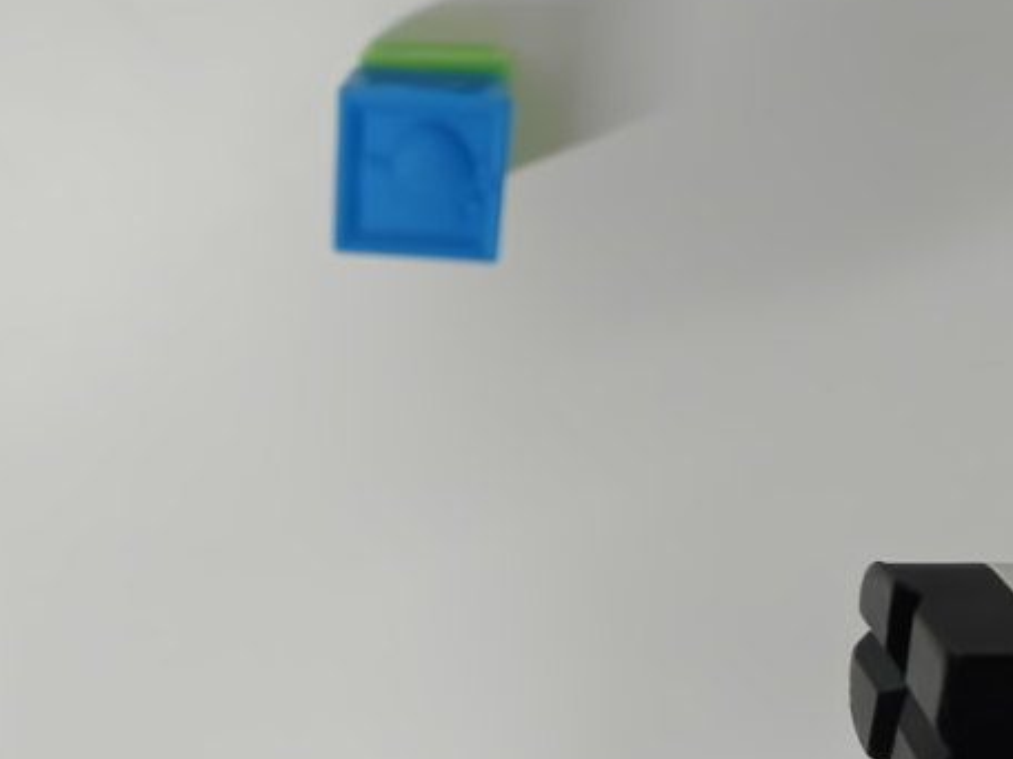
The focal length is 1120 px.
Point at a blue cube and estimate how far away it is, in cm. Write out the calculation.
Position in the image: (425, 136)
Edges: (339, 158), (505, 169)
Apparent size = sqrt((505 - 339)^2 + (169 - 158)^2) = 166 px
Physical size: about 5.2 cm
Distance = focal length * physical size / apparent size = 1120 * 5.2 / 166 = 35.1 cm
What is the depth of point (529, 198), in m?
0.462
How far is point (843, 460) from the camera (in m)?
0.495
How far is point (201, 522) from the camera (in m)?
0.505
